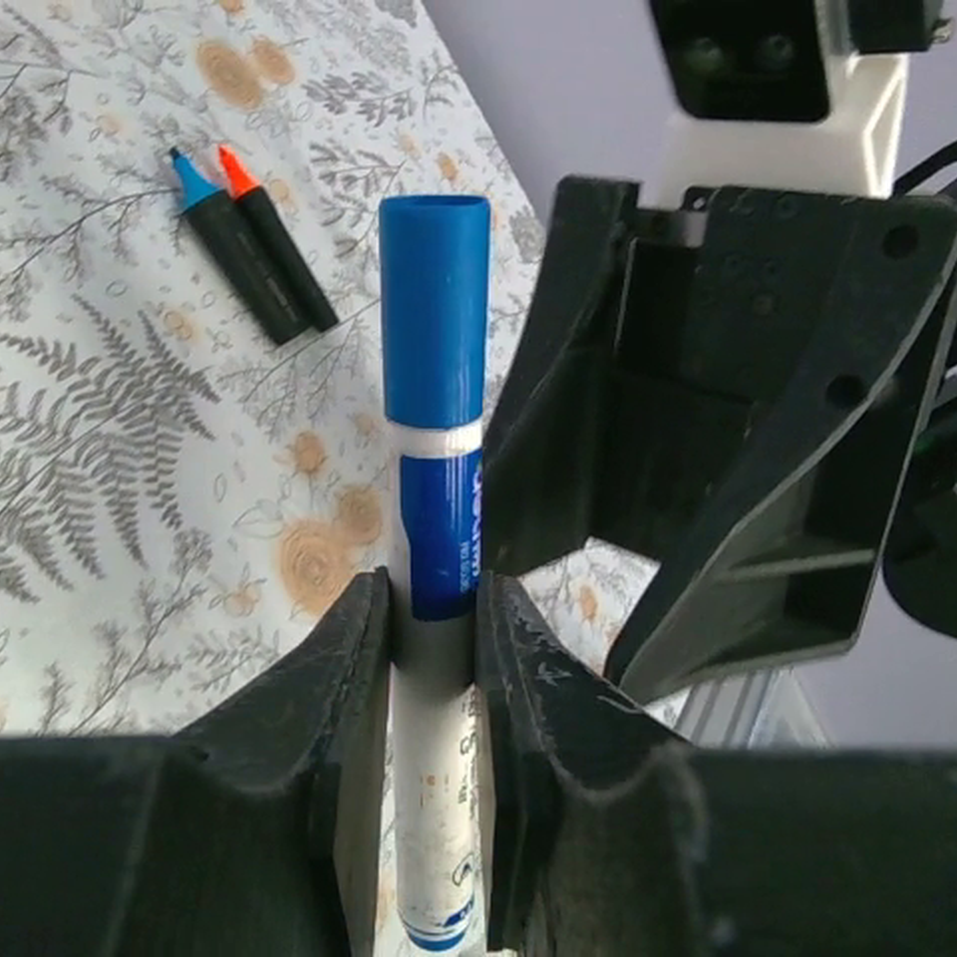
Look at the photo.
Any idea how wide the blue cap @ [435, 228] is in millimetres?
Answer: 14 millimeters
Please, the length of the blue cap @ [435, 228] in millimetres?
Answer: 31 millimeters
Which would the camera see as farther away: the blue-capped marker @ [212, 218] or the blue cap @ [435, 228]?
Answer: The blue-capped marker
